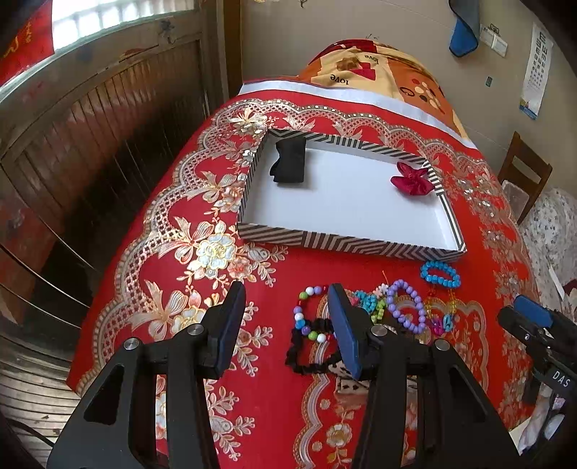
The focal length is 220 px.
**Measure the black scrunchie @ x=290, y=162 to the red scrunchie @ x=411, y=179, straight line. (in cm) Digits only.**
22

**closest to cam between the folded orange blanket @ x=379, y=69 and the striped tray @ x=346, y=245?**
striped tray

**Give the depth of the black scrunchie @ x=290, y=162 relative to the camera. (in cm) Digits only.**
33

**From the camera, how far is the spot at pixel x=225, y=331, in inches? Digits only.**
3

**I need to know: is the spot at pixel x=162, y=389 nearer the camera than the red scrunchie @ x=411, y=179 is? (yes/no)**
Yes.

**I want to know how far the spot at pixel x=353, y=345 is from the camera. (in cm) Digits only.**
7

